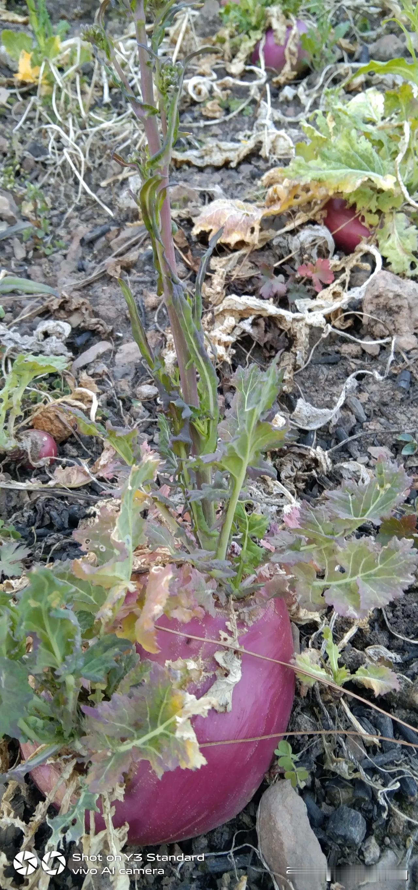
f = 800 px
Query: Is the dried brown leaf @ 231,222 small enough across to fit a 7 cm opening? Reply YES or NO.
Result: YES
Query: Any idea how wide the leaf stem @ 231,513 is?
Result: approx. 0.4 cm
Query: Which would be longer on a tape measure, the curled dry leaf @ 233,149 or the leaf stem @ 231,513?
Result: the curled dry leaf
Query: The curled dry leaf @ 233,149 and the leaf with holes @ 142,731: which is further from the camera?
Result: the curled dry leaf
